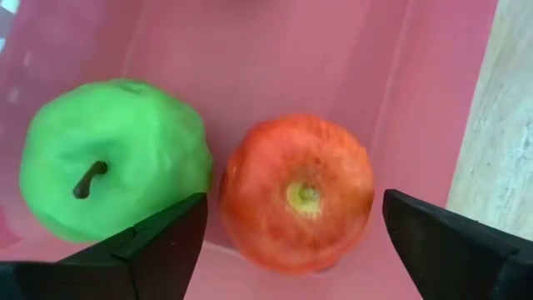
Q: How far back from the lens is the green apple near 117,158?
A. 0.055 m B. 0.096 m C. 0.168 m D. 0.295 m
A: B.
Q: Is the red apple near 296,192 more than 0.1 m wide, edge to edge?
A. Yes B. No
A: B.
